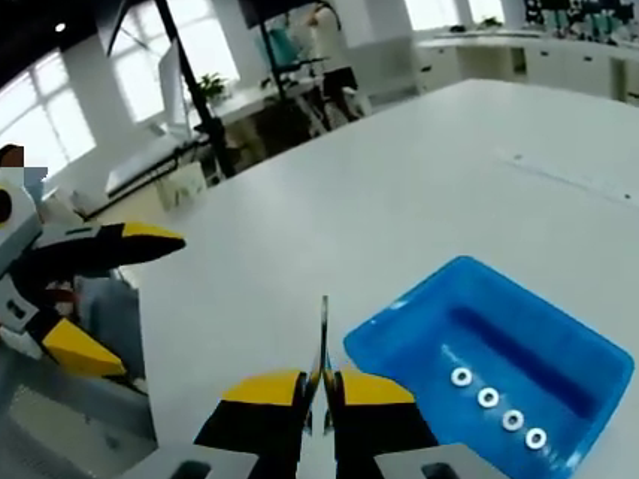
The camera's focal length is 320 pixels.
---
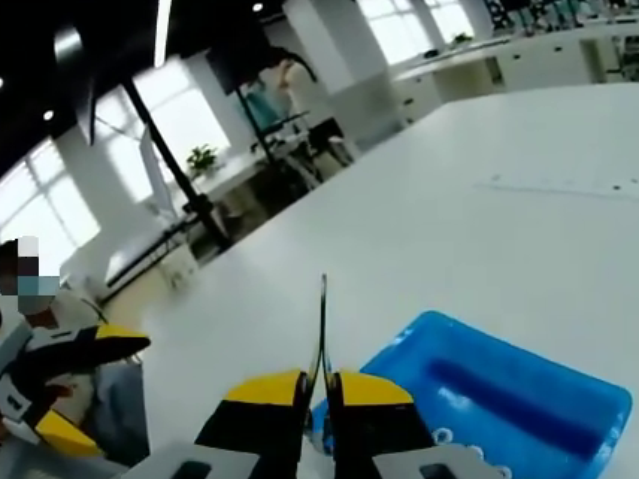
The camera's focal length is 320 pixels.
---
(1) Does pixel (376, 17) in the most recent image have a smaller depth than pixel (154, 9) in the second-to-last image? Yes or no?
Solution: No
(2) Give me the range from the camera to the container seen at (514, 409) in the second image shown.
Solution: 16.0cm
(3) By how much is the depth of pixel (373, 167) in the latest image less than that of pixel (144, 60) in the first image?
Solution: 236.3cm
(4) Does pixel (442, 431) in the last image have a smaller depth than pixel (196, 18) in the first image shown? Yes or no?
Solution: Yes
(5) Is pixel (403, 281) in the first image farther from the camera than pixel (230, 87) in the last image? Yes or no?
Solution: No
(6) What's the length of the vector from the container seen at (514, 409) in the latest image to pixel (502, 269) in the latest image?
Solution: 15.9cm
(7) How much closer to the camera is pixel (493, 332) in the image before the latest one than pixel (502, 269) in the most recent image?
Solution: 6.5cm
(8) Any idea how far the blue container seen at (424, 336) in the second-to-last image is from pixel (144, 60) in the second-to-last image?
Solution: 439.8cm
